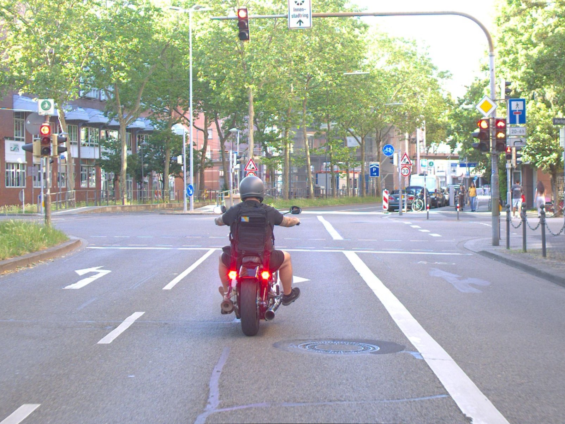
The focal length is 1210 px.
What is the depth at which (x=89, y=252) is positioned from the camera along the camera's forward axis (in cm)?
2616

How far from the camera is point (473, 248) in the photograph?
29.1 metres

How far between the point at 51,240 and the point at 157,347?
14.3 meters

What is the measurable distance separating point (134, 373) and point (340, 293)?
24.4 feet

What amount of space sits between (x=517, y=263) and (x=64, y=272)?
8.76m

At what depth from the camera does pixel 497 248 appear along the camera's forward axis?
1131 inches

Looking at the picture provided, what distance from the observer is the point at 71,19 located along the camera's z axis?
71349 millimetres

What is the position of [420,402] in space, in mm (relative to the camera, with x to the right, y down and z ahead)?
(985, 1349, 8626)

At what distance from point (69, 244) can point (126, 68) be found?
54460mm

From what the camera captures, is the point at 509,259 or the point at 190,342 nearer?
the point at 190,342

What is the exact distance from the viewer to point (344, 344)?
11849 mm

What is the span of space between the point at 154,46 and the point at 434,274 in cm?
5571

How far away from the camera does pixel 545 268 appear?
20906mm

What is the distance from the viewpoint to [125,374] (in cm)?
987

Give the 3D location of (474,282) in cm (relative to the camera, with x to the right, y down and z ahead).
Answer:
(304, 110, 1910)

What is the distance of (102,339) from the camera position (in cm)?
1203

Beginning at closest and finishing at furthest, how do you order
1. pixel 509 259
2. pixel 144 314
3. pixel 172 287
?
1. pixel 144 314
2. pixel 172 287
3. pixel 509 259

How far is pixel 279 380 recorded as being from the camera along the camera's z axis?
9590 mm

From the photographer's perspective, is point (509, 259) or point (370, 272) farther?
point (509, 259)

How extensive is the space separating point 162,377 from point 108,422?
6.06 feet

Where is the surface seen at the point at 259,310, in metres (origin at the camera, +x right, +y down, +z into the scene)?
(-0.22, 0.93, 11.55)

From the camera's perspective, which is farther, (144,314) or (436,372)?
(144,314)

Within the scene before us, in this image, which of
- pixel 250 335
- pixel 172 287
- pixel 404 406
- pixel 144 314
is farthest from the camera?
pixel 172 287
